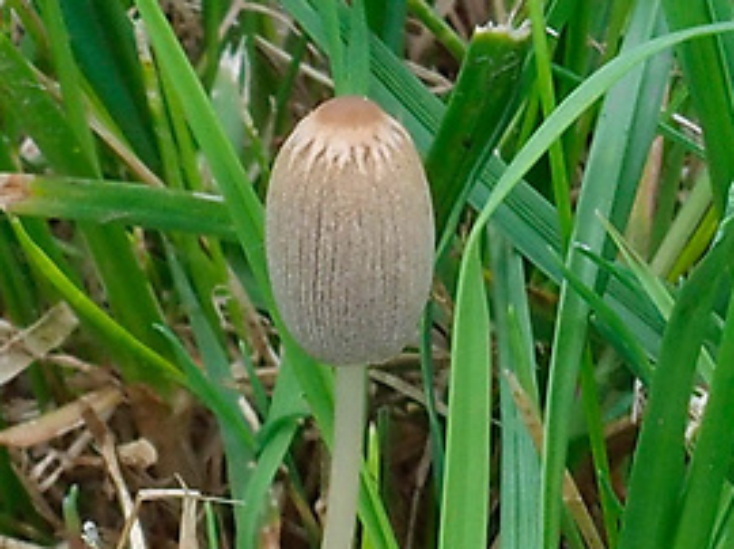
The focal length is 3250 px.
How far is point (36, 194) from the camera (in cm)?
28.1
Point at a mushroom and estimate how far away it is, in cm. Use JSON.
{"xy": [349, 327], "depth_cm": 22.3}
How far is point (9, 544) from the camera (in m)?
0.316
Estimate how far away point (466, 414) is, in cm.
26.2
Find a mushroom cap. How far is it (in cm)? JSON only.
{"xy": [349, 235], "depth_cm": 21.9}
